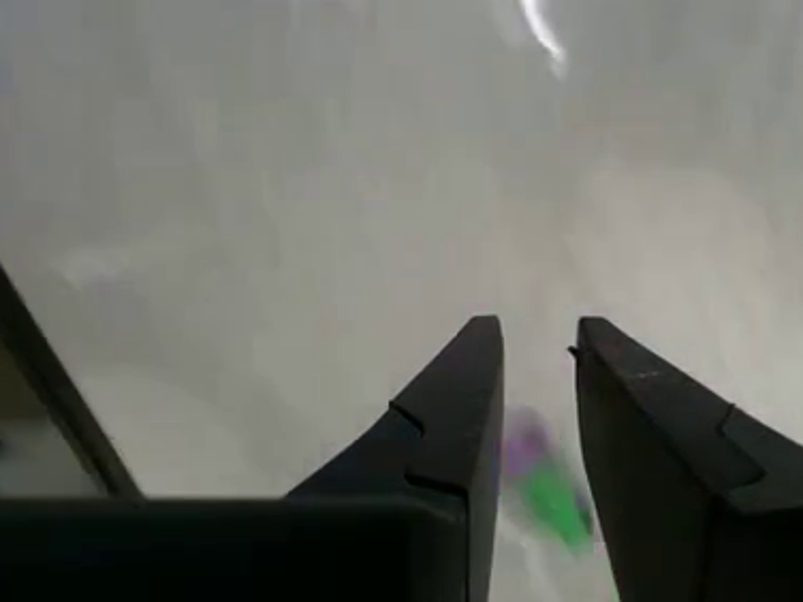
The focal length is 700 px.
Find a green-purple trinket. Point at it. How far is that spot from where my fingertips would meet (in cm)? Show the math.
Where the fingertips would meet: at (555, 358), depth ≈ 10.9 cm
Green-purple trinket: at (545, 485), depth ≈ 23.9 cm
Forward = object depth - fingertip depth = 23.9 - 10.9 = 13.0 cm
Right of the fingertips ≈ 0.9 cm
Down from the fingertips ≈ 6.6 cm
Straight-line distance = sqrt(forward^2 + right^2 + down^2) = sqrt(13.0^2 + 0.9^2 + 6.6^2) = 14.6 cm
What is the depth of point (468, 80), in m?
0.202
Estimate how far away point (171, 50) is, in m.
0.219
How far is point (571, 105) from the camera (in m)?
0.198
